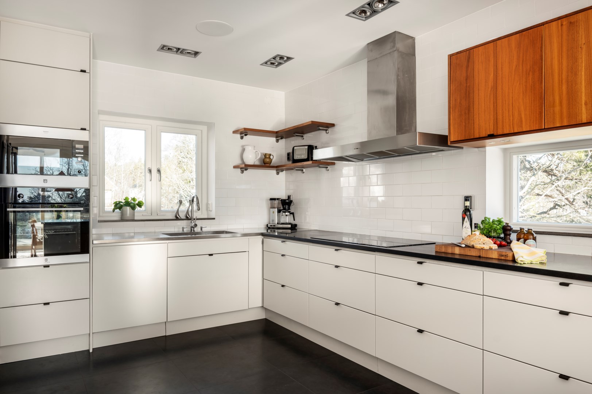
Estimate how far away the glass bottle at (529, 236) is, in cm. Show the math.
Edges: (530, 228), (530, 247)
Actual span: about 11.3 cm
Span in the image = 247 - 228 = 19 px
Focal length: about 390 px
Depth = focal length * actual span / span in the image = 390 * 11.3 / 19 = 231.9 cm
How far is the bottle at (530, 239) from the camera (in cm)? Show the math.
Edges: (530, 228), (531, 247)
Actual span: about 11.4 cm
Span in the image = sqrt((531 - 530)^2 + (247 - 228)^2) = 19 px
Depth = focal length * actual span / span in the image = 390 * 11.4 / 19 = 234.0 cm
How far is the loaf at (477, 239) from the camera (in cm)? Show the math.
Edges: (463, 239), (497, 247)
Actual span: about 21.8 cm
Span in the image = sqrt((497 - 463)^2 + (247 - 239)^2) = 35 px
Depth = focal length * actual span / span in the image = 390 * 21.8 / 35 = 242.9 cm
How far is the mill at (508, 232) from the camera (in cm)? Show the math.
Edges: (507, 222), (507, 244)
Actual span: about 13.4 cm
Span in the image = 244 - 222 = 22 px
Depth = focal length * actual span / span in the image = 390 * 13.4 / 22 = 237.5 cm
